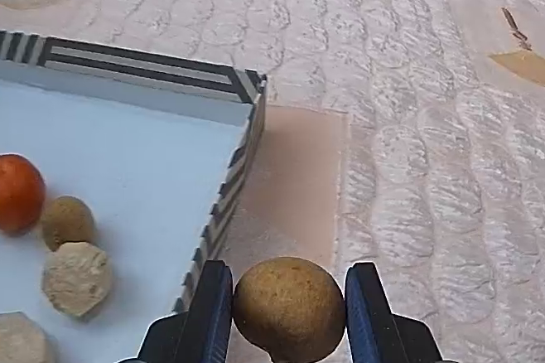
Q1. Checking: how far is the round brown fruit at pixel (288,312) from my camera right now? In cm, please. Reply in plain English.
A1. The camera is separated from the round brown fruit at pixel (288,312) by 10.9 cm.

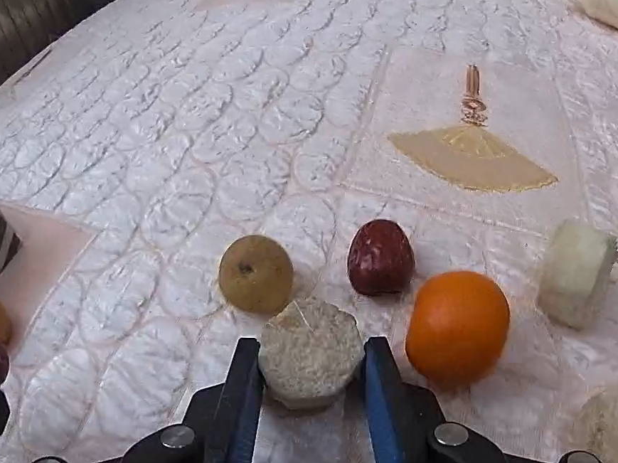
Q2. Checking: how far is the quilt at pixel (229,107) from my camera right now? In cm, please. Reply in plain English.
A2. The camera is separated from the quilt at pixel (229,107) by 22.7 cm.

